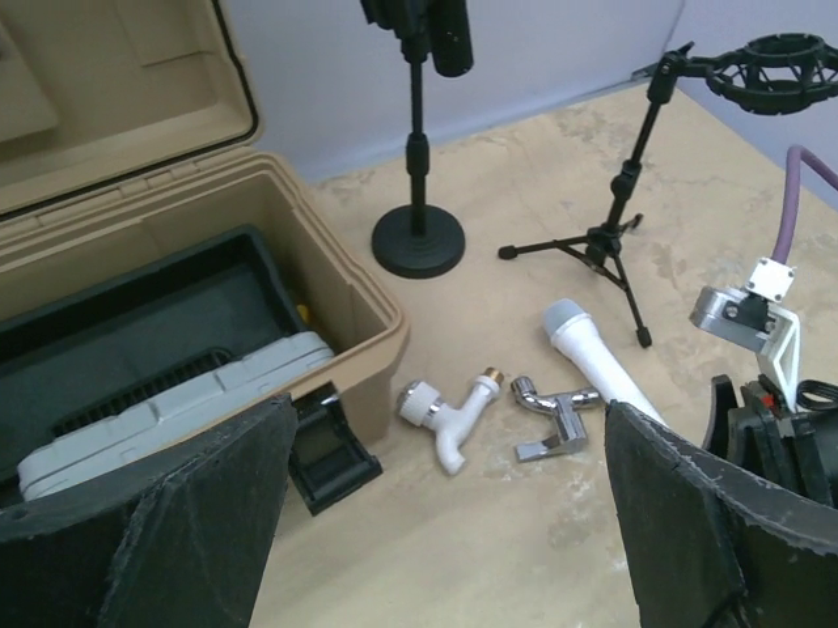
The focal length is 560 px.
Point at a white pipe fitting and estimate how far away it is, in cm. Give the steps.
Pixel: (428, 412)
Opposite edges: (406, 388), (475, 423)
Size in the image = √((475 − 406)² + (423 − 388)²) = 77 px
True size ≈ 7.1 cm
Distance = focal length × true size / size in the image = 560 × 7.1 / 77 = 51.6 cm
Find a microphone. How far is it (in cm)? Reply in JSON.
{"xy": [567, 321], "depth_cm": 56.2}
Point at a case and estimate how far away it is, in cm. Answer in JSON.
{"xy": [92, 170], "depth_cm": 43.1}
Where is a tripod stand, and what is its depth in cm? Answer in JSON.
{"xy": [601, 241], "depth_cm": 61.0}
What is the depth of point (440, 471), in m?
0.509
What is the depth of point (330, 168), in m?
0.737
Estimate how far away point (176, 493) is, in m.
0.087
